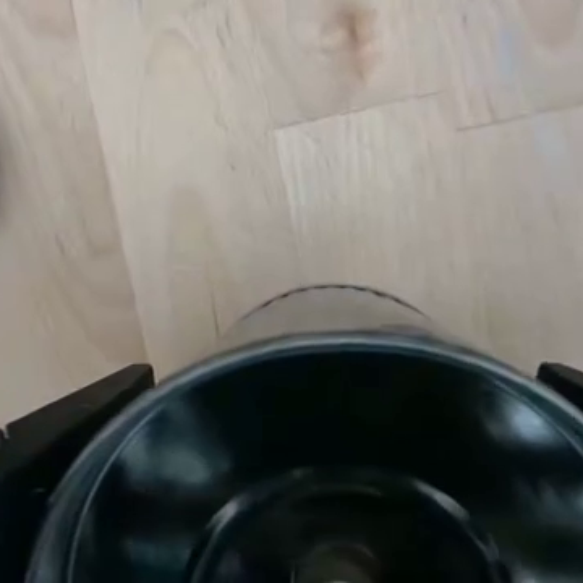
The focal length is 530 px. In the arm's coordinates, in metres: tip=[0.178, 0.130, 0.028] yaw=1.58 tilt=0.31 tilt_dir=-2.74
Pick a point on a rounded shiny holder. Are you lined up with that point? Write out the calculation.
Rounded shiny holder: at (361, 446)
Where the gripper would land: (344, 384)
Gap right in the picture ≈ 0.004 m
Gap up in the picture ≈ -0.005 m
Picture right, in the arm's axes = (cos(yaw), sin(yaw)) = (cos(1.58), sin(1.58)) = (-0.009, 1.000)
Picture up, in the arm's axes = (-sin(yaw), cos(yaw)) = (-1.000, -0.009)
Move = gap right × picture right + gap up × picture up = 0.004 × (-0.009, 1.000) + (-0.005) × (-1.000, -0.009) = (0.005, 0.004) m
Goal = tip + move = (0.178, 0.130) + (0.005, 0.004) = (0.183, 0.134) m
Distance to move = √(0.005² + 0.004²) = 0.006 m
Lined up (within 0.02 m)? 0.006 < 0.02, so yes
